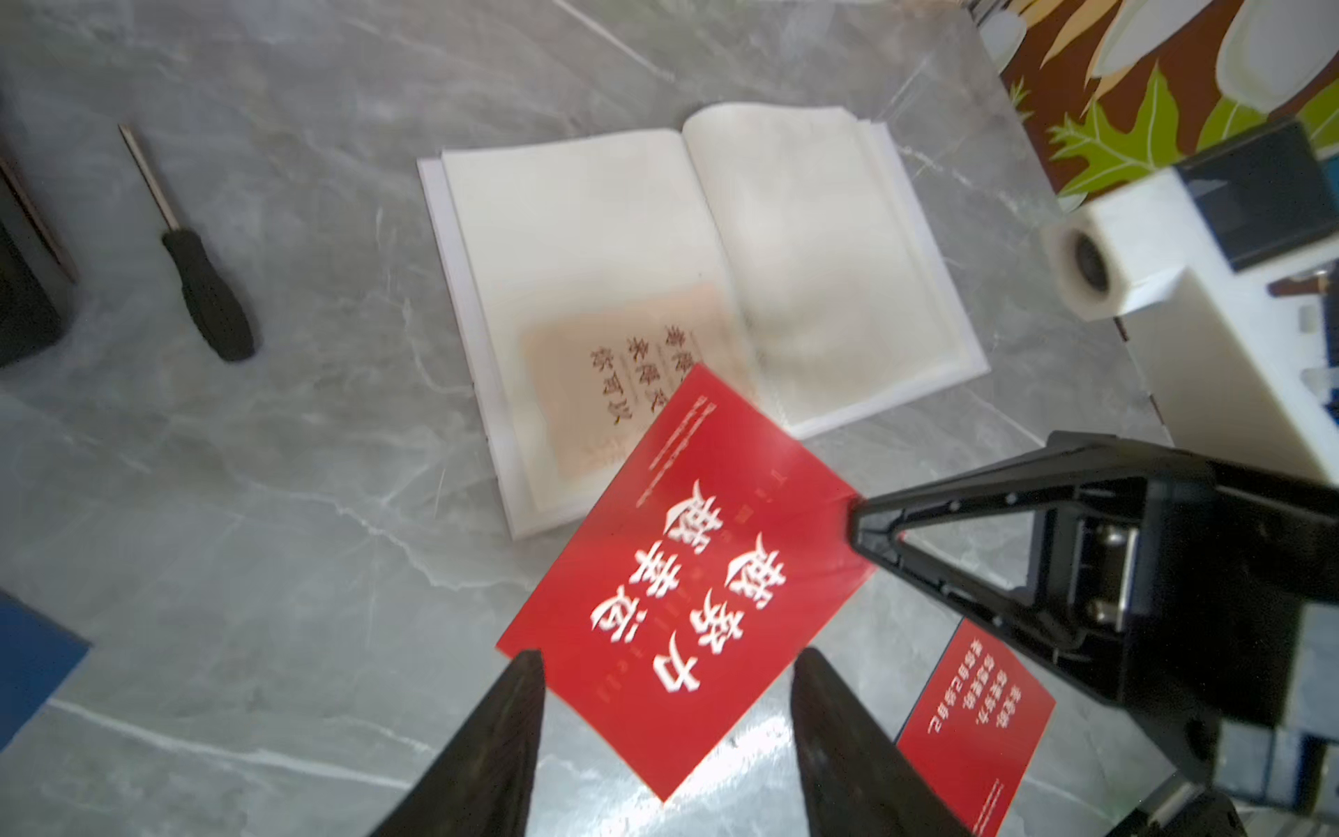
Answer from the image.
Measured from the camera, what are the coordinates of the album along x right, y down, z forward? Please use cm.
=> 12.0, -13.5, 39.1
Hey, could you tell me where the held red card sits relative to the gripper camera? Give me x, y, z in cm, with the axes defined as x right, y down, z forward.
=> 0.8, 6.0, 18.1
